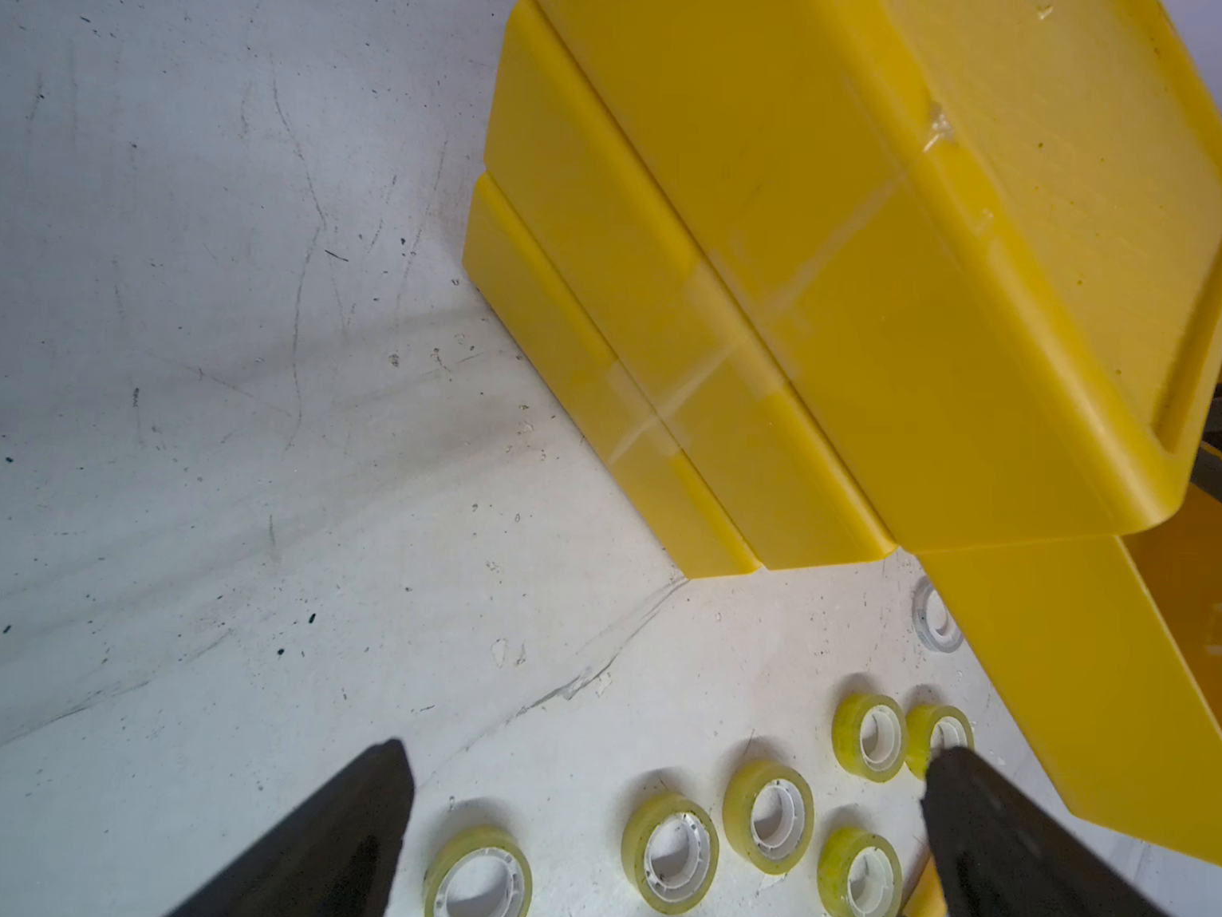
The breadth of the yellow roll located at (770,846) is about 52 mm.
